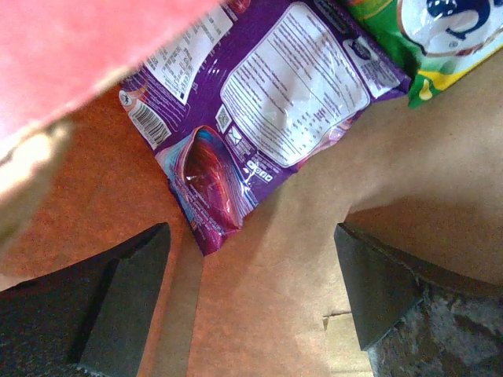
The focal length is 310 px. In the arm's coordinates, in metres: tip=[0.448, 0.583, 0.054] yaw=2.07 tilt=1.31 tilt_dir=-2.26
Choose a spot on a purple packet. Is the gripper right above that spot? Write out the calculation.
Purple packet: pixel (258, 111)
Spot straight below the gripper: (307, 234)
Offset right in the image ≈ 0.007 m, ignoring height (the point only appears left of the landing spot because of the viewpoint)
Offset up in the image ≈ 0.060 m
Image right, in the arm's axes = (cos(yaw), sin(yaw)) = (cos(2.07), sin(2.07)) = (-0.479, 0.878)
Image up, in the arm's axes = (-sin(yaw), cos(yaw)) = (-0.878, -0.479)
Move = offset right × image right + offset up × image up = 0.007 × (-0.479, 0.878) + 0.060 × (-0.878, -0.479) = (-0.056, -0.023) m
New position = tip + move = (0.448, 0.583) + (-0.056, -0.023) = (0.392, 0.560) m
Distance to move = √((-0.056)² + (-0.023)²) = 0.061 m
Lined up (within 0.02 m)? 0.061 ≥ 0.02, so no
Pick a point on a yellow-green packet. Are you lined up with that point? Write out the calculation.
Yellow-green packet: pixel (440, 48)
Spot straight below the gripper: (307, 234)
Offset right in the image ≈ 0.085 m
Offset up in the image ≈ 0.057 m
Image right, in the arm's axes = (cos(yaw), sin(yaw)) = (cos(2.07), sin(2.07)) = (-0.479, 0.878)
Image up, in the arm's axes = (-sin(yaw), cos(yaw)) = (-0.878, -0.479)
Move = offset right × image right + offset up × image up = 0.085 × (-0.479, 0.878) + 0.057 × (-0.878, -0.479) = (-0.091, 0.047) m
New position = tip + move = (0.448, 0.583) + (-0.091, 0.047) = (0.357, 0.630) m
Distance to move = √((-0.091)² + 0.047²) = 0.102 m
Lined up (within 0.02 m)? 0.102 ≥ 0.02, so no
